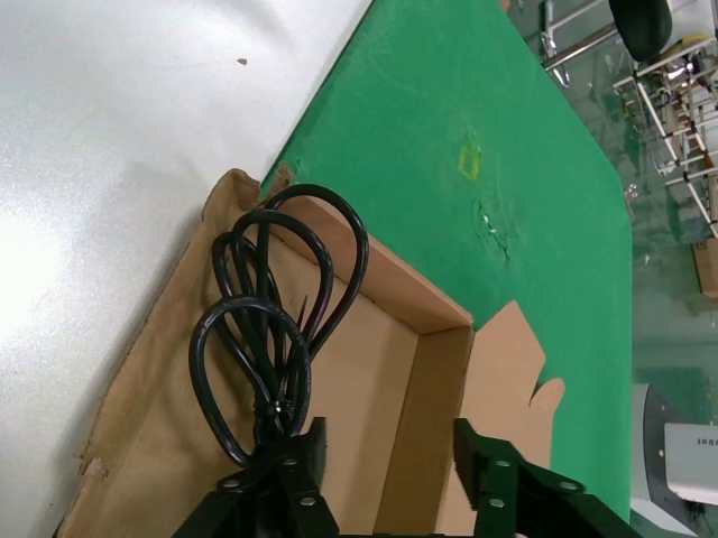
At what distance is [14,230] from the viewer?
21.1 cm

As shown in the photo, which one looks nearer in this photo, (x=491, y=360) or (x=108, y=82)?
(x=108, y=82)

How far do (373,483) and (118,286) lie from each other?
0.212 meters

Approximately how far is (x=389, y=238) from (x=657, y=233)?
4041 millimetres

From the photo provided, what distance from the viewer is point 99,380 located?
8.64 inches

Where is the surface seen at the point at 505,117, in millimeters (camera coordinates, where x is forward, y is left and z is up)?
(550, -181, 194)

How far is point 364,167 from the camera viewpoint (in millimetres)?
366

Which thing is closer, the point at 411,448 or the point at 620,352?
the point at 411,448

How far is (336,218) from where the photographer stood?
26.3 centimetres

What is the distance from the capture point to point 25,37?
0.760 feet

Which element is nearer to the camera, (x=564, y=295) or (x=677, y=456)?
(x=564, y=295)

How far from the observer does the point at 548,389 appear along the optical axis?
1.524ft

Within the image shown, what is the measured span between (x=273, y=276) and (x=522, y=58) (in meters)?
0.538

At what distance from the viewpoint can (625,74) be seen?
396.2 centimetres

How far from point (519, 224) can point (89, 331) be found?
0.448 metres

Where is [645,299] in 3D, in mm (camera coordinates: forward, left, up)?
(3111, -2030, -202)

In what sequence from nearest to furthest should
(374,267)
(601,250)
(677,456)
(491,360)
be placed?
(374,267)
(491,360)
(601,250)
(677,456)

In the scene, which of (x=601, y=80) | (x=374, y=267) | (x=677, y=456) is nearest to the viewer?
(x=374, y=267)

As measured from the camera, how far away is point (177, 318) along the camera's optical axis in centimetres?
21.8

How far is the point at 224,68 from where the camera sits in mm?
306

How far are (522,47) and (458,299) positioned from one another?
0.434 m

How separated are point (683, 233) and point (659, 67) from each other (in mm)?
1503

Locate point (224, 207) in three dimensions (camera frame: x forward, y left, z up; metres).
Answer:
(0.239, 0.074, 0.035)
